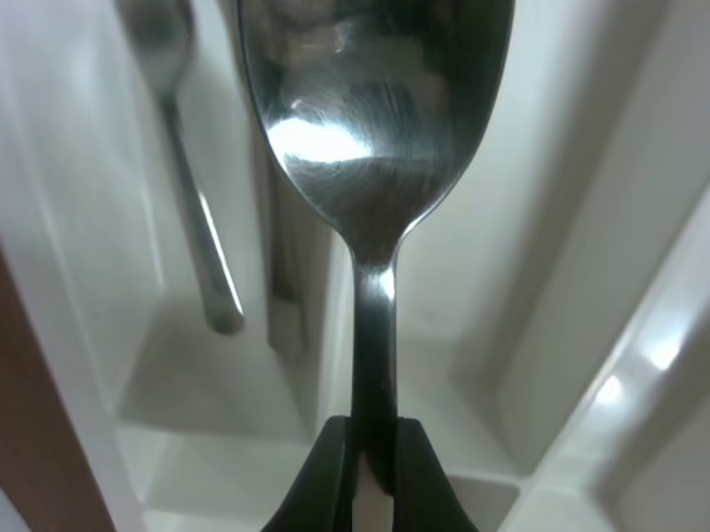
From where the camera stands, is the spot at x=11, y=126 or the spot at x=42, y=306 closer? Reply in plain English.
Weighing the spot at x=11, y=126 against the spot at x=42, y=306 for camera distance, the nearer is the spot at x=11, y=126.
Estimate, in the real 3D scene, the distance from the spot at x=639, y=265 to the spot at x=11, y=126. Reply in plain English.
The actual distance between the spot at x=639, y=265 and the spot at x=11, y=126 is close to 21.7cm.
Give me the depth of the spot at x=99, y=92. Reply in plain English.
The spot at x=99, y=92 sits 18.2cm from the camera.
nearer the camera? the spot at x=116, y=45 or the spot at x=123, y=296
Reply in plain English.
Of the spot at x=116, y=45 and the spot at x=123, y=296, nearest the camera position is the spot at x=116, y=45.
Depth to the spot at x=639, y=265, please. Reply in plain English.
The camera sees the spot at x=639, y=265 at a depth of 17.2cm.
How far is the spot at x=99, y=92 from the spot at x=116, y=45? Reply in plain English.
The spot at x=99, y=92 and the spot at x=116, y=45 sit about 1.9cm from each other.
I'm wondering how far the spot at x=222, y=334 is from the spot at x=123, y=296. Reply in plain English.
The segment joining the spot at x=123, y=296 and the spot at x=222, y=334 has a length of 5.2cm.
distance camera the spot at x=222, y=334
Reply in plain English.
In camera coordinates, the spot at x=222, y=334 has a depth of 24.7cm.
